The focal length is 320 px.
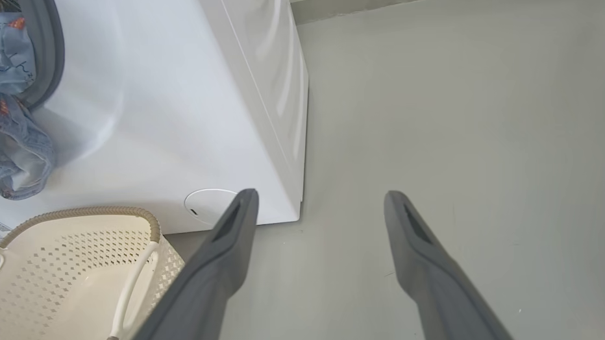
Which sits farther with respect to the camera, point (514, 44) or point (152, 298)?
point (514, 44)

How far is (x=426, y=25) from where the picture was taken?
78.1 cm

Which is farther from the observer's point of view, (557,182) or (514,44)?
(514,44)

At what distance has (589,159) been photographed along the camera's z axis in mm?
438

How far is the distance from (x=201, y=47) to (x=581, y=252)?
1.565 ft

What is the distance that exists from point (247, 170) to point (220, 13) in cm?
18.2

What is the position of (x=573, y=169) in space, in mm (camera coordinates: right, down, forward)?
(388, -1, 435)

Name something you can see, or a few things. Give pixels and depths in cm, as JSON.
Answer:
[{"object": "washer", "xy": [187, 76], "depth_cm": 29.0}]

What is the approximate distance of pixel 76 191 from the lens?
17.19 inches

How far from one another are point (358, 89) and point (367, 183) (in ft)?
0.845

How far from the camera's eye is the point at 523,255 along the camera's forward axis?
383 millimetres

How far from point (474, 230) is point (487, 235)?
15 millimetres

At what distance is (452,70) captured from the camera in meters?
0.646

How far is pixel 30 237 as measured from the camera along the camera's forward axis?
18.46 inches

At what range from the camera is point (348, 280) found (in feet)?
1.384

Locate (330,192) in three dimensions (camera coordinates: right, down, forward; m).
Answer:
(0.045, 0.036, 0.518)

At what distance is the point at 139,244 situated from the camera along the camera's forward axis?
1.588ft

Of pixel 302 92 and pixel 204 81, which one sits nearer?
pixel 204 81
